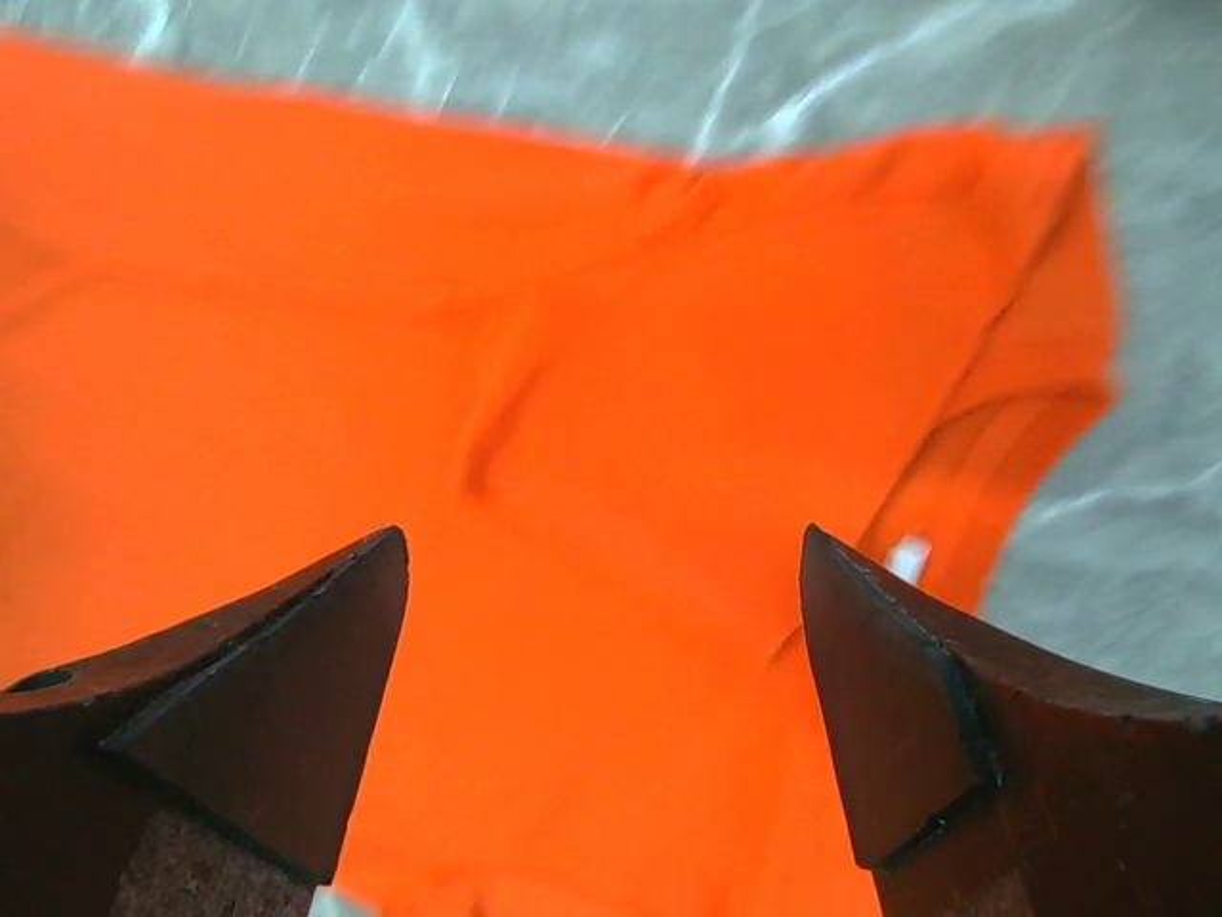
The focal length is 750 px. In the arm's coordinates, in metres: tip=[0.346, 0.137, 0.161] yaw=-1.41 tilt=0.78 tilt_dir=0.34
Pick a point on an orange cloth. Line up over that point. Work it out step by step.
Orange cloth: pixel (302, 323)
Where the gripper would land: (682, 461)
Gap right in the image ≈ -0.159 m
Gap up in the image ≈ 0.054 m
Image right, in the arm's axes = (cos(yaw), sin(yaw)) = (cos(-1.41), sin(-1.41)) = (0.160, -0.987)
Image up, in the arm's axes = (-sin(yaw), cos(yaw)) = (0.987, 0.160)
Move = gap right * image right + gap up * image up = -0.159 * (0.160, -0.987) + 0.054 * (0.987, 0.160) = (0.028, 0.166) m
New position = tip + move = (0.346, 0.137) + (0.028, 0.166) = (0.374, 0.303) m
Distance to move = sqrt(0.028^2 + 0.166^2) = 0.168 m
Lined up to begin with (within 0.02 m)? 0.168 >= 0.02, so no
